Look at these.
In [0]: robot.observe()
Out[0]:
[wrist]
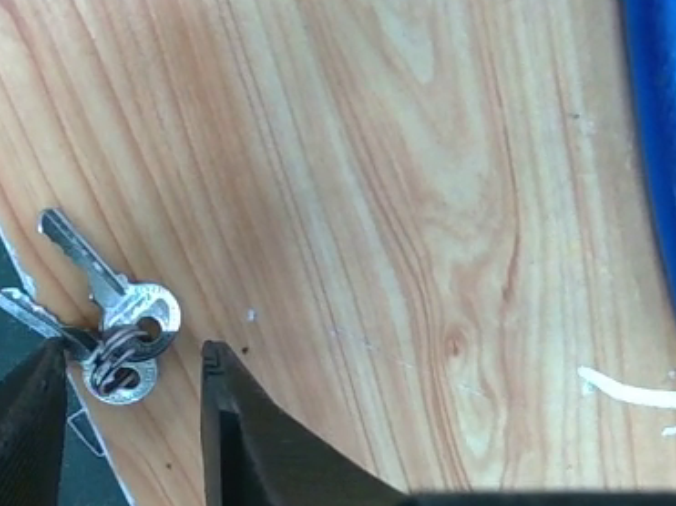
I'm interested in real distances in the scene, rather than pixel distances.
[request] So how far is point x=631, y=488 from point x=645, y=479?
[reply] 0.7 cm
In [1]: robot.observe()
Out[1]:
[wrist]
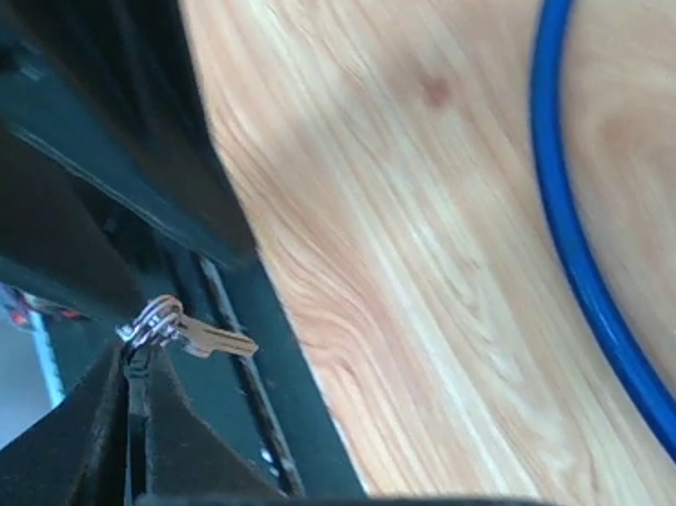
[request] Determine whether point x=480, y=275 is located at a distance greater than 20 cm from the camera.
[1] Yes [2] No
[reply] [1]
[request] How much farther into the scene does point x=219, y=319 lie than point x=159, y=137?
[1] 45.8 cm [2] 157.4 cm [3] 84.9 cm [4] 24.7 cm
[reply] [4]
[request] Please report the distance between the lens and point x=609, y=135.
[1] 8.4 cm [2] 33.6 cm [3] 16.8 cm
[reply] [2]
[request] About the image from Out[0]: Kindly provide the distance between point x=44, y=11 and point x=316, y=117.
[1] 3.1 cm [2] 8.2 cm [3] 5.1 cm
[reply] [3]
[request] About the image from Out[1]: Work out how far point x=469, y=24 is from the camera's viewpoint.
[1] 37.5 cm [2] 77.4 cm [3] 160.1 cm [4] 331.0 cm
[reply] [1]
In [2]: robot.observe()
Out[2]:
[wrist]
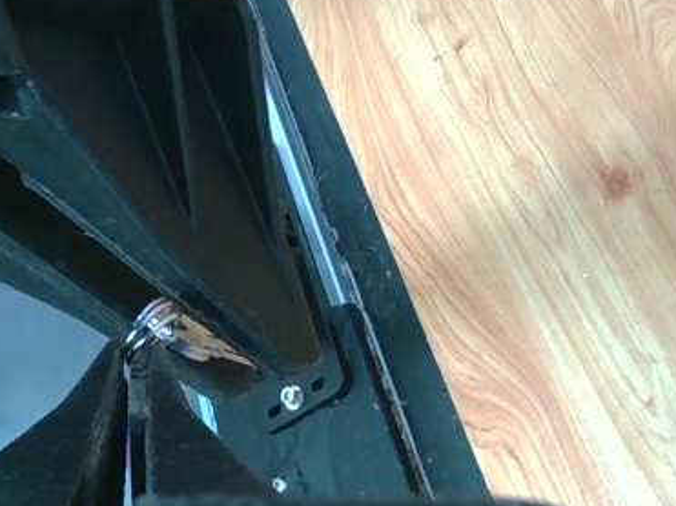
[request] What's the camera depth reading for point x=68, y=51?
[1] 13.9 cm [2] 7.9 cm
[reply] [1]
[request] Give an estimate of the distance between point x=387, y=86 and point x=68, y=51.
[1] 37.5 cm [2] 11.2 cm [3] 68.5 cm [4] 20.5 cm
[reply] [1]
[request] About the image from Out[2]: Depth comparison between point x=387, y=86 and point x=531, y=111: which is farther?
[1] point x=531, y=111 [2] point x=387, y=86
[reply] [2]
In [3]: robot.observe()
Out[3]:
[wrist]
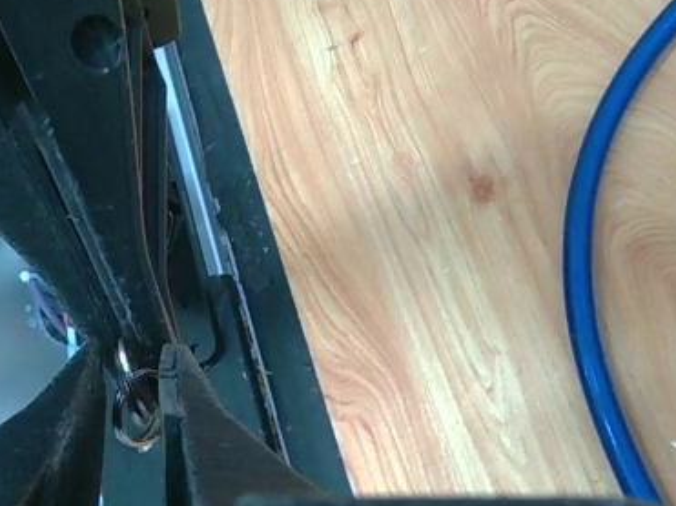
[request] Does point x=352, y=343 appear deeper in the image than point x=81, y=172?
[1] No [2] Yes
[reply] [2]
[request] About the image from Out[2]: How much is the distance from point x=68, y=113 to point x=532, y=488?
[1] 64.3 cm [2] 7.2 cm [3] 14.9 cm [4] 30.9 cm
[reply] [4]
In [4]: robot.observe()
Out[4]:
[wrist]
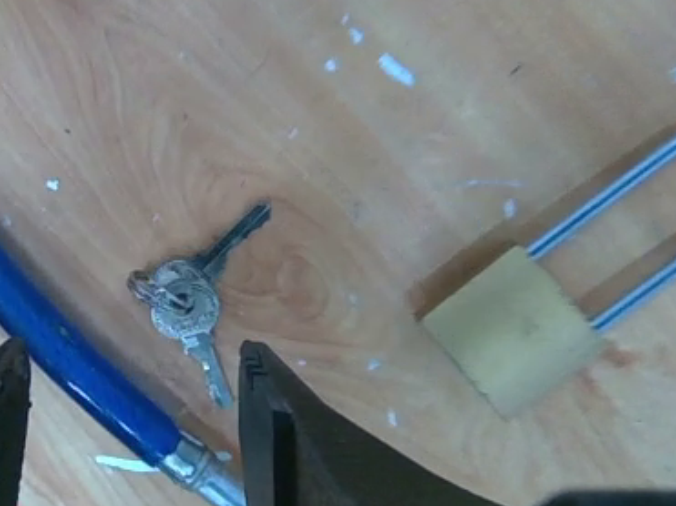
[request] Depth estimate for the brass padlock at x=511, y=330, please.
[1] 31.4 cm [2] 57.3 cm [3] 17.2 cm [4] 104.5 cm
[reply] [3]
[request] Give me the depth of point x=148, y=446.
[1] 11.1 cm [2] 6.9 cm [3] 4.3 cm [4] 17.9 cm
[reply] [4]
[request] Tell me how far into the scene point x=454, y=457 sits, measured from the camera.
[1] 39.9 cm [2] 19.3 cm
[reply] [2]
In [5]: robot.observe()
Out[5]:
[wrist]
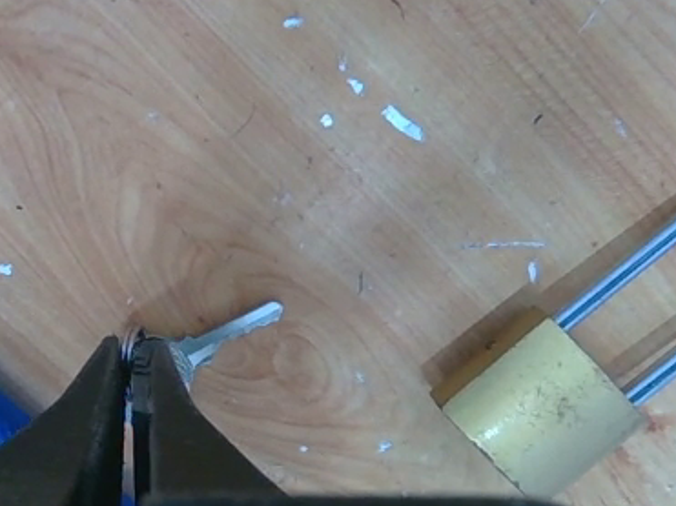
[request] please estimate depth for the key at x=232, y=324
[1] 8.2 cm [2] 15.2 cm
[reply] [2]
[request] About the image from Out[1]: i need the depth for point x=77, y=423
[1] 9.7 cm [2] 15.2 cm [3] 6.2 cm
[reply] [1]
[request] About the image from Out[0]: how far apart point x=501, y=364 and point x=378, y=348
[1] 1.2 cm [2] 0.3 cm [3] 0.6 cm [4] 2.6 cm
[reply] [4]
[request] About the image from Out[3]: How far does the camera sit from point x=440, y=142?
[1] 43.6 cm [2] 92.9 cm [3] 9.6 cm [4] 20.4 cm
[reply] [1]
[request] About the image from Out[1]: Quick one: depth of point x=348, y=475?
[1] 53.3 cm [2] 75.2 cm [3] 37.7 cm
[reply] [3]
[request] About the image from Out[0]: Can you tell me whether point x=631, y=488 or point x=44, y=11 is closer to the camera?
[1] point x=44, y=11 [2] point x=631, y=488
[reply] [1]
